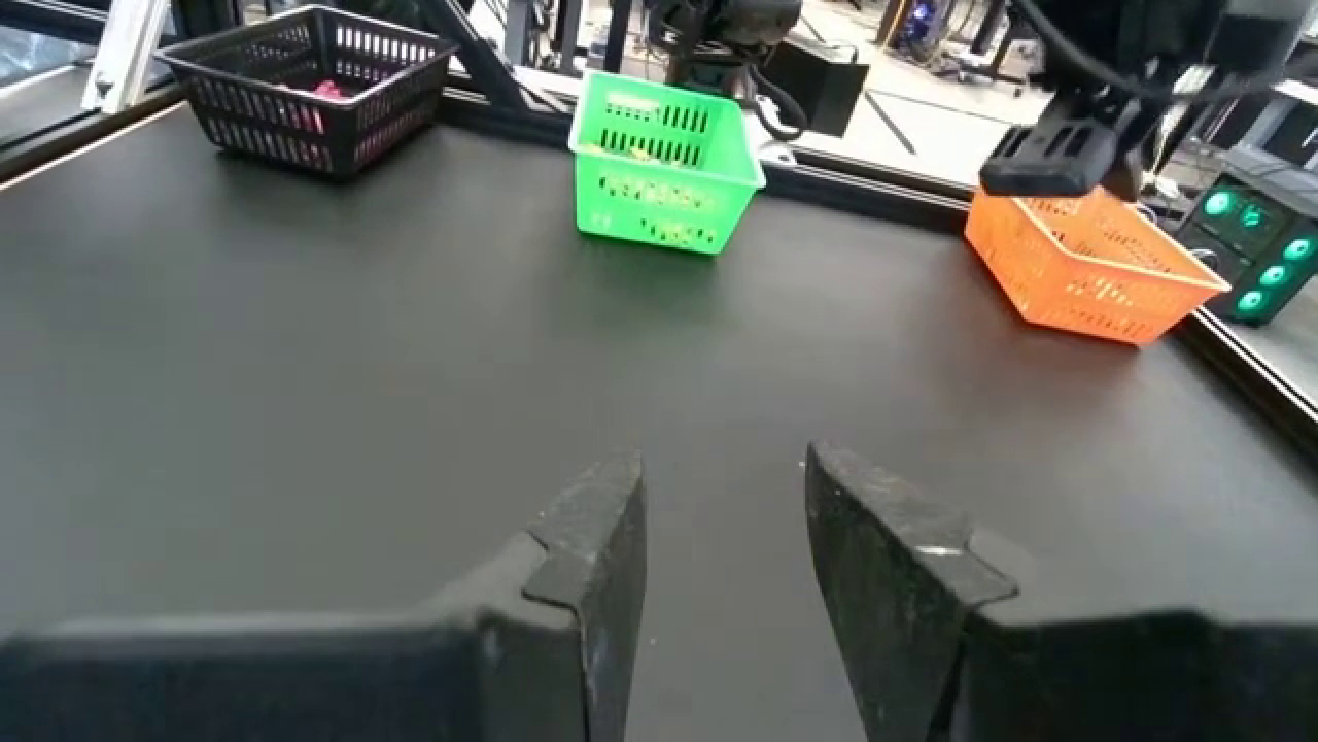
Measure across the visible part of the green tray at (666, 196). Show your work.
Actual size ~ 11.2 cm
Edges: (570, 148), (765, 182)
Apparent size = sqrt((765 - 570)**2 + (182 - 148)**2) = 198 px
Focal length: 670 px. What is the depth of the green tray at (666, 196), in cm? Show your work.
Distance from the camera = focal length * actual size / apparent size = 670 * 11.2 / 198 = 37.9 cm
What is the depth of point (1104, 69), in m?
0.32
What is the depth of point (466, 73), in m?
0.52
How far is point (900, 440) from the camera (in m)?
0.31
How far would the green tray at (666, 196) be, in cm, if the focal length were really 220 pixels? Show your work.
Distance from the camera = focal length * actual size / apparent size = 220 * 11.2 / 198 = 12.4 cm
